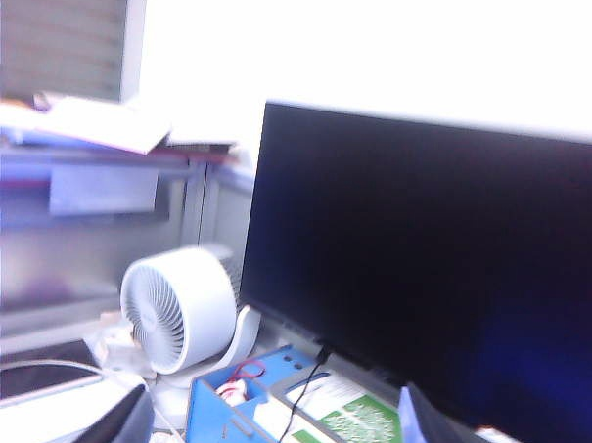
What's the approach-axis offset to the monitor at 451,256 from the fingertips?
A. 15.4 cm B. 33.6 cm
B
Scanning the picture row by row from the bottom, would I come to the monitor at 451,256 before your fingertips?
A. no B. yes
A
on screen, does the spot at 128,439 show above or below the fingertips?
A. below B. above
A
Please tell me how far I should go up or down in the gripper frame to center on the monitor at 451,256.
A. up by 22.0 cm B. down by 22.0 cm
B
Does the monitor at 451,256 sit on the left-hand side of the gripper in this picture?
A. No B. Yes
A
